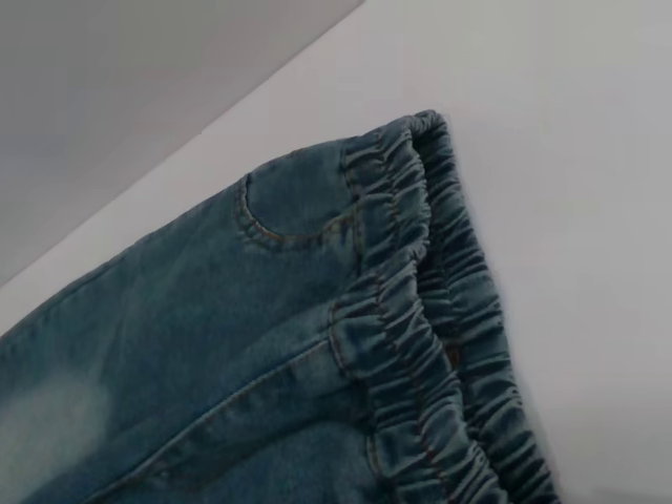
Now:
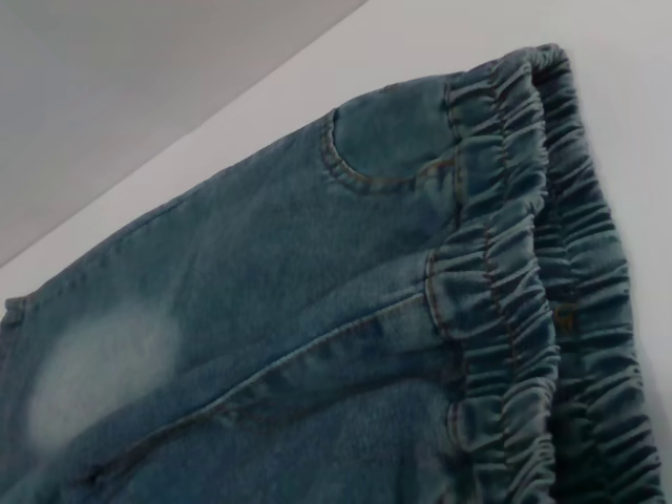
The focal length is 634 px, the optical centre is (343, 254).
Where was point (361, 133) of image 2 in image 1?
[272, 196]
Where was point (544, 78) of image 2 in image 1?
[425, 140]
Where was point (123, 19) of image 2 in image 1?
[39, 102]
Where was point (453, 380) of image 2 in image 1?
[360, 417]
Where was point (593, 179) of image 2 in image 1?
[469, 227]
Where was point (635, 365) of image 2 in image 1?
[513, 387]
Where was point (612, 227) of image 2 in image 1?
[485, 267]
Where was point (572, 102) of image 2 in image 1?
[450, 160]
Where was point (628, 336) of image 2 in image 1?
[506, 362]
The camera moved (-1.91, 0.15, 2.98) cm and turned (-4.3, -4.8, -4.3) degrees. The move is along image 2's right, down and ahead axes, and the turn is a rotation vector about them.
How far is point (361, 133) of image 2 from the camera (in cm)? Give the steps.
Same point in image 1: (272, 196)
Lens distortion: small
Corrected for the turn = (272, 196) rotated by (4.3, 4.8, 4.3) degrees = (331, 145)
Disparity in x = 331 - 361 = -30 px
Pixels from centre = 331 - 343 = -12 px
Depth = (focal length * move right - pixels from centre * move ahead) / disparity = (634 * (-1.91) - (-12) * 2.98) / (-30) = (-1210.94 - (-35.76)) / (-30) = -1175.18 / (-30) = 39.2 cm
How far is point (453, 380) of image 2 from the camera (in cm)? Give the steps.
Same point in image 1: (360, 417)
Lens distortion: small
Corrected for the turn = (360, 417) rotated by (4.3, 4.8, 4.3) degrees = (402, 371)
Disparity in x = 402 - 453 = -51 px
Pixels from centre = 402 - 343 = 59 px
Depth = (focal length * move right - pixels from centre * move ahead) / disparity = (634 * (-1.91) - 59 * 2.98) / (-51) = (-1210.94 - 175.82) / (-51) = -1386.76 / (-51) = 27.2 cm
